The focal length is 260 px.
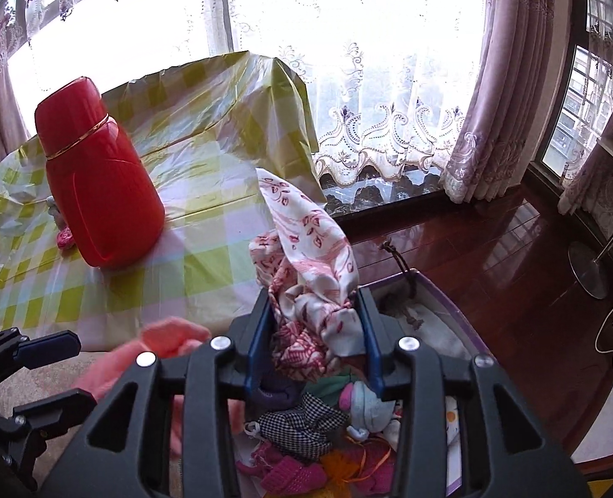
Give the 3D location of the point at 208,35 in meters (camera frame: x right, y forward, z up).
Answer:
(-0.295, 0.510, 0.604)

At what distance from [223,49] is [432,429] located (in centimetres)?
82.6

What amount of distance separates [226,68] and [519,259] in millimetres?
1478

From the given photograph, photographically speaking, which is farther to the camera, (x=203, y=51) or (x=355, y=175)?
(x=355, y=175)

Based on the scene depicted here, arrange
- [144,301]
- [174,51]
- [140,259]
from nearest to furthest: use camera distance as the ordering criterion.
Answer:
[144,301]
[140,259]
[174,51]

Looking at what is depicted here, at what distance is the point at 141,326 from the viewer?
8.96 inches

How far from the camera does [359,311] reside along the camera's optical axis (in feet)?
0.34

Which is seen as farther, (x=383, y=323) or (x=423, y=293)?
(x=423, y=293)

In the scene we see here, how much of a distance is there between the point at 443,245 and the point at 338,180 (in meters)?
0.58

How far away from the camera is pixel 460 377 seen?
0.209 ft

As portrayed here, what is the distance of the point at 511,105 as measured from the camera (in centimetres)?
67.3

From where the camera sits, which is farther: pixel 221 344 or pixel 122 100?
pixel 122 100

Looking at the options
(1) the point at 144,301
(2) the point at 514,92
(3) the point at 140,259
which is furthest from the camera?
(2) the point at 514,92

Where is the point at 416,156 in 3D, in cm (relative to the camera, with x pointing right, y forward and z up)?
(52.3, 108.6, 43.4)

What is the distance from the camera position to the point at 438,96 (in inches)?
32.21

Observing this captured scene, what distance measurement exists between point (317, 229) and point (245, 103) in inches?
13.55

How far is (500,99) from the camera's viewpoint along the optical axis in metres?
0.65

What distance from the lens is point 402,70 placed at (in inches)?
27.44

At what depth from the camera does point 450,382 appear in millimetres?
64

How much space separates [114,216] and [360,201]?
106.4 cm

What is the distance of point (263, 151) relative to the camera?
378 millimetres

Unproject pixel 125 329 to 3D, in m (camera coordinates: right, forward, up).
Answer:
(-0.199, 0.223, -0.093)

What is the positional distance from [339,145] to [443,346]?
85.5 cm
